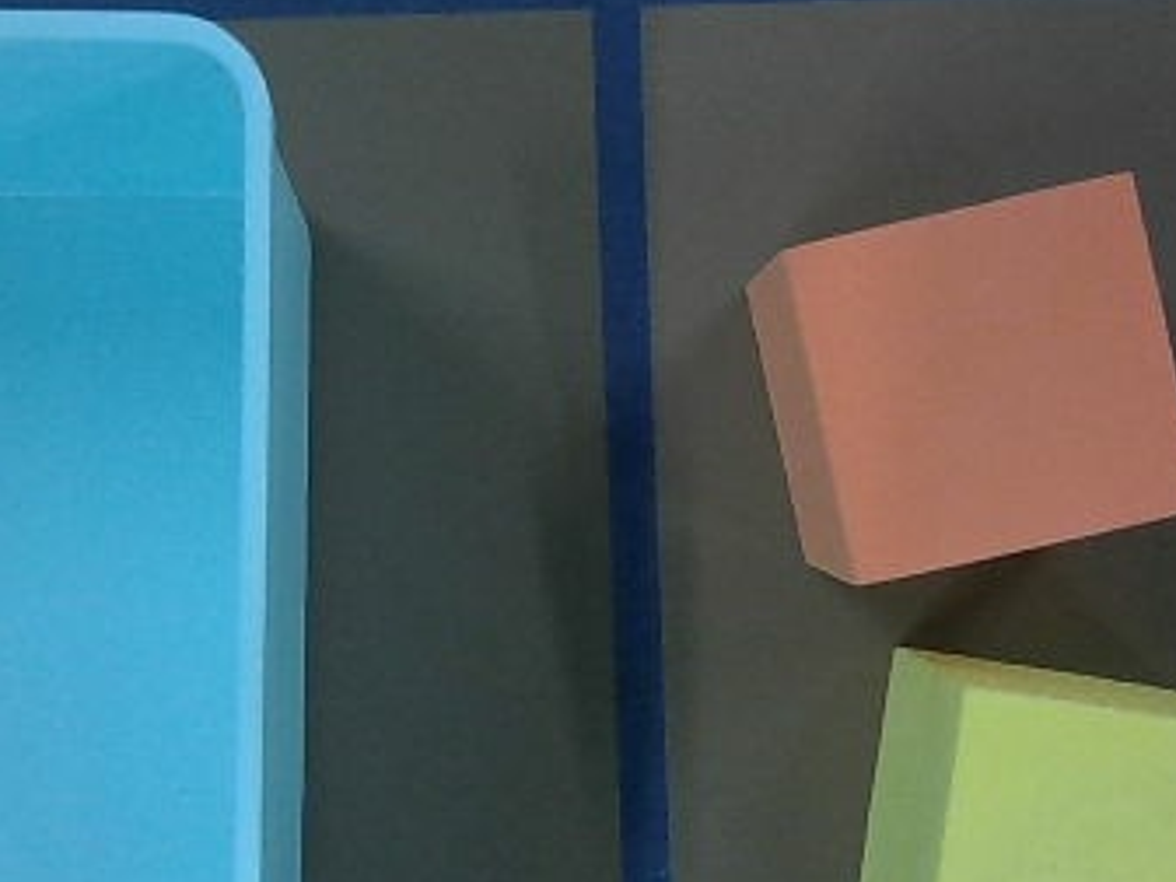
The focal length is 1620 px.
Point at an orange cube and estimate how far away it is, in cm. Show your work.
Pixel: (967, 362)
Opposite edges: (935, 214), (1010, 552)
Span in pixels = sqrt((1010 - 935)^2 + (552 - 214)^2) = 346 px
True span ≈ 6.0 cm
Depth = focal length * true span / span in pixels = 1620 * 6.0 / 346 = 28.1 cm
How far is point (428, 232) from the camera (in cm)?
33.8
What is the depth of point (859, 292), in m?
0.282
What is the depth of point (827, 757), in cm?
34.0
